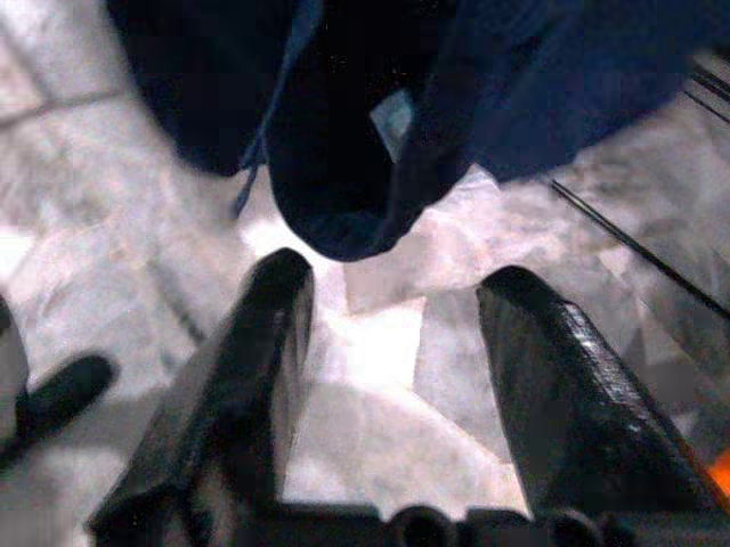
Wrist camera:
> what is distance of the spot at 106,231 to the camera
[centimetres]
72.5 centimetres
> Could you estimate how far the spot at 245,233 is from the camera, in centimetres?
77.9 centimetres
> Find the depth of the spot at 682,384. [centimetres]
85.5 centimetres
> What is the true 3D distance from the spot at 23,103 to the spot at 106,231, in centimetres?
30.7 centimetres
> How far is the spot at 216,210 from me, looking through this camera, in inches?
30.9 inches
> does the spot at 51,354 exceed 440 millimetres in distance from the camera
yes
